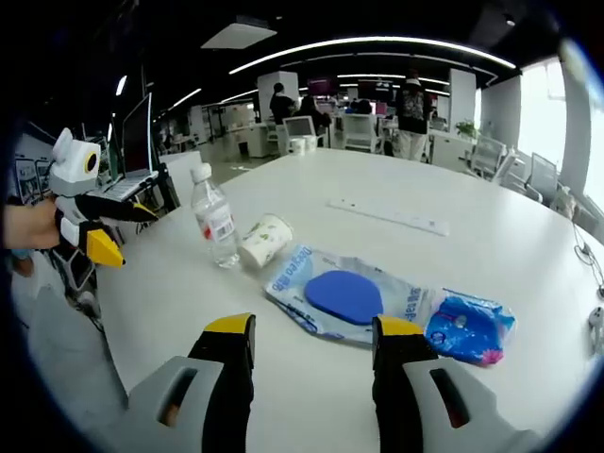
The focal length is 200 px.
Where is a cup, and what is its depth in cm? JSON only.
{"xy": [265, 240], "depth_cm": 30.4}
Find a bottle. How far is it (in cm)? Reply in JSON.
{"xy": [213, 219], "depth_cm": 26.9}
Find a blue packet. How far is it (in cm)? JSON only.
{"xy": [468, 328], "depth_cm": 17.3}
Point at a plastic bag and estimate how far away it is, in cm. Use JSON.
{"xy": [294, 281], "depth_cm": 28.1}
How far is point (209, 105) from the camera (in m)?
4.31
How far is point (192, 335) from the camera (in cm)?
21.1
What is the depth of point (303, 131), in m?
2.51
